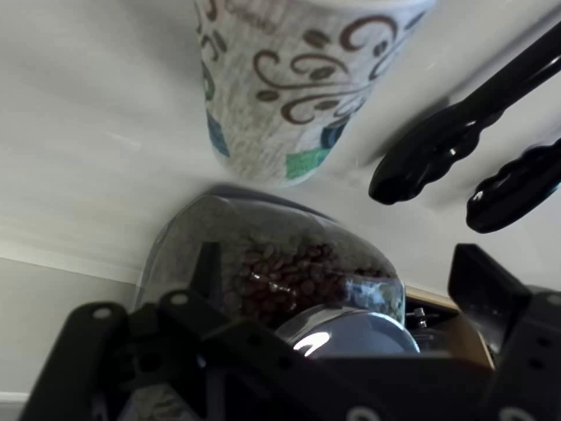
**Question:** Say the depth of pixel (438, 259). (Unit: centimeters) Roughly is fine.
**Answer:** It's 44 cm away.

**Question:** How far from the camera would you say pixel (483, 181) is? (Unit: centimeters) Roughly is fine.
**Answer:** I'd say 33 cm.

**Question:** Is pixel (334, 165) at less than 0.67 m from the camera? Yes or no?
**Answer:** Yes

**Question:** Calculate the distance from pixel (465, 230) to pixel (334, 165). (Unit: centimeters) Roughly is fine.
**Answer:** Estimated: 17 cm.

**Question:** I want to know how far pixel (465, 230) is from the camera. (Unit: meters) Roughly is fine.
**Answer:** About 0.39 m from the camera.

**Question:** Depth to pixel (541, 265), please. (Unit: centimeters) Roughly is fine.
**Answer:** The depth is 48 cm.

